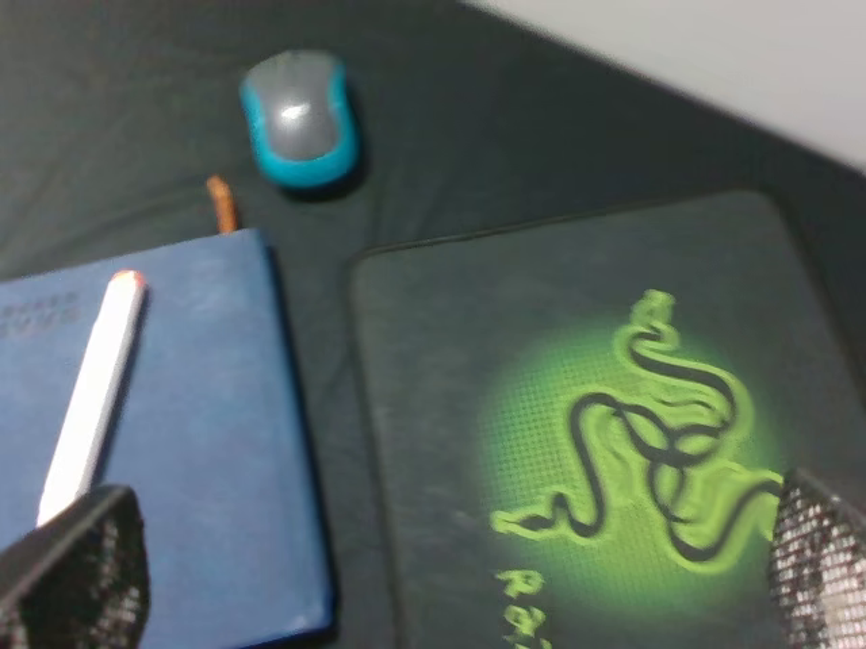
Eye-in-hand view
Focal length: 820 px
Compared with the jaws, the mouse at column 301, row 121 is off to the left.
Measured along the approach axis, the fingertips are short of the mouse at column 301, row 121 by 37 centimetres.
